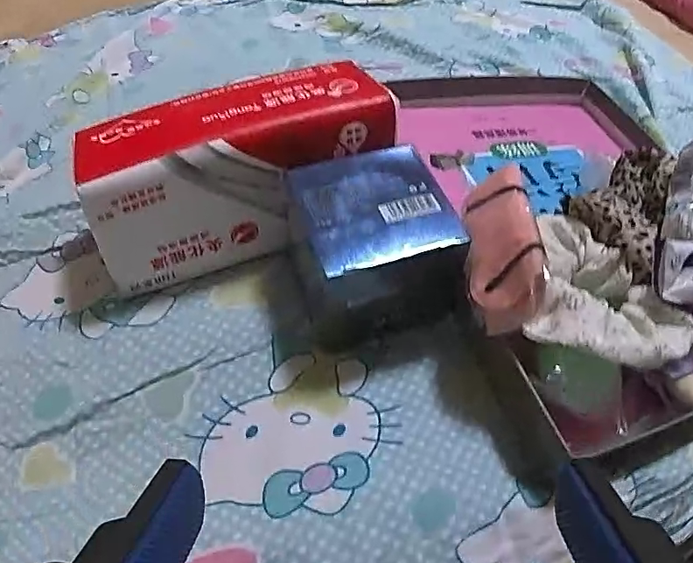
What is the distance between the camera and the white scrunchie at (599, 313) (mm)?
Relative to the camera, the white scrunchie at (599, 313) sits at a depth of 226 mm.
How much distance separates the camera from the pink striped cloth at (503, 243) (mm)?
The pink striped cloth at (503, 243) has a depth from the camera of 244 mm.
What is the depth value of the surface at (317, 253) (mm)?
The photo places the surface at (317, 253) at a depth of 239 mm.
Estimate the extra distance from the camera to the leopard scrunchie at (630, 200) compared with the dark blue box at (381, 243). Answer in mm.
Relative to the dark blue box at (381, 243), the leopard scrunchie at (630, 200) is further back by 45 mm.
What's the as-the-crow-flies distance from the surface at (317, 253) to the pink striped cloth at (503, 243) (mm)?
A string stretched from the surface at (317, 253) to the pink striped cloth at (503, 243) would measure 86 mm.
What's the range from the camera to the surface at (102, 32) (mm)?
The distance between the lens and the surface at (102, 32) is 507 mm.
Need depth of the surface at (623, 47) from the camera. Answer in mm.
Along the camera's viewing axis, the surface at (623, 47) is 550 mm out.
